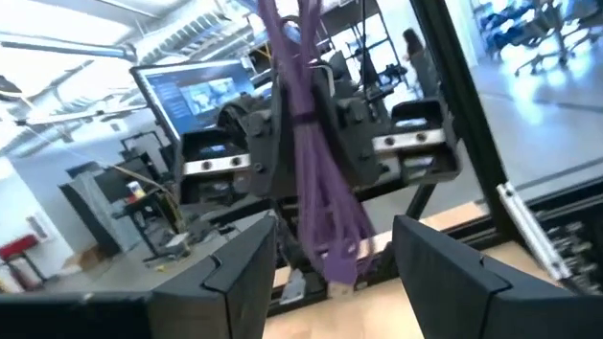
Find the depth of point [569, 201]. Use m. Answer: 0.52 m
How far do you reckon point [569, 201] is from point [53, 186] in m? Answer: 6.10 m
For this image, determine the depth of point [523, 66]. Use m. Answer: 4.67 m
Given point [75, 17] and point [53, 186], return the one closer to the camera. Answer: point [75, 17]
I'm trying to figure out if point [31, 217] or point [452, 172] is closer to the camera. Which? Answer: point [452, 172]
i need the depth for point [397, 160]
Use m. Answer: 0.20 m
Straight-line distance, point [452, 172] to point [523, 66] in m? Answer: 5.79 m
